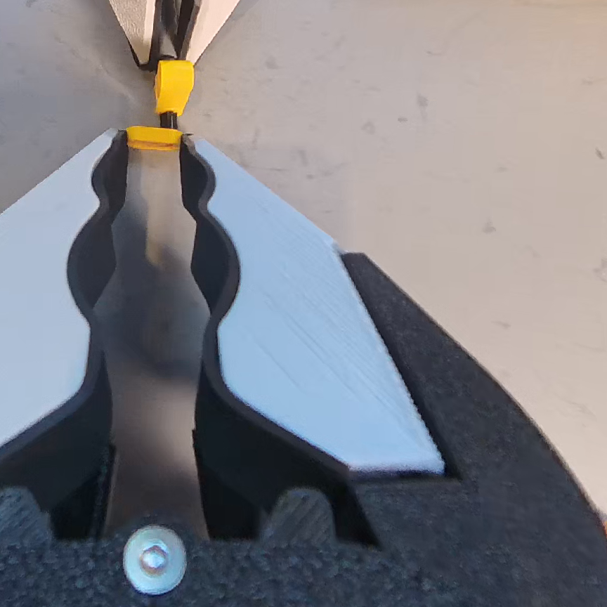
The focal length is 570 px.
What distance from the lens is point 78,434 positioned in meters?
0.070

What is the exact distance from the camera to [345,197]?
16.2 centimetres

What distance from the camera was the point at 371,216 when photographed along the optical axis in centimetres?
16.4

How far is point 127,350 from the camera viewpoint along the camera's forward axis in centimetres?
14.3

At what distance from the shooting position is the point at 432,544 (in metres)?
0.067

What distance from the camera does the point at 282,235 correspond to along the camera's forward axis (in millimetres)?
100
